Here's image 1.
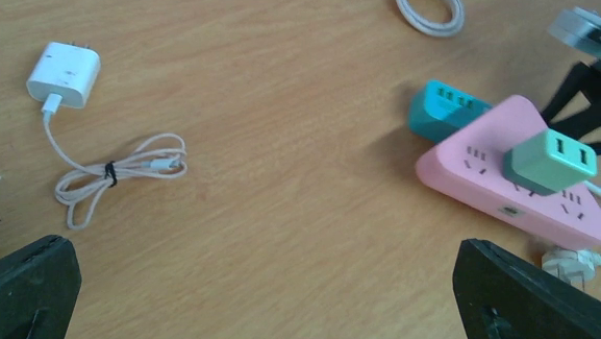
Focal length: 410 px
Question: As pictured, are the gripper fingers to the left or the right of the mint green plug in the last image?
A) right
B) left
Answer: B

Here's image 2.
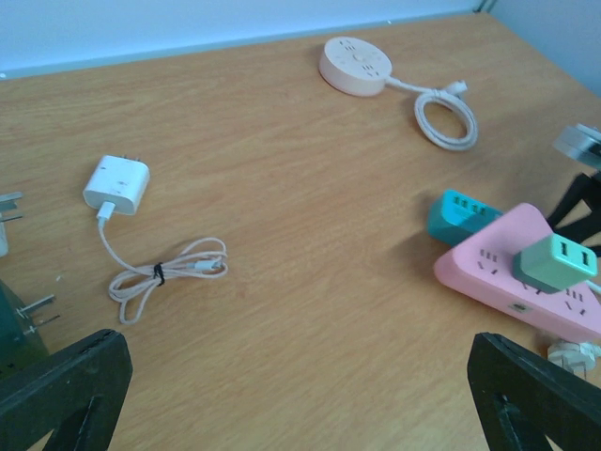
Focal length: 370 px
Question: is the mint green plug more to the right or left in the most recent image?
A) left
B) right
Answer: B

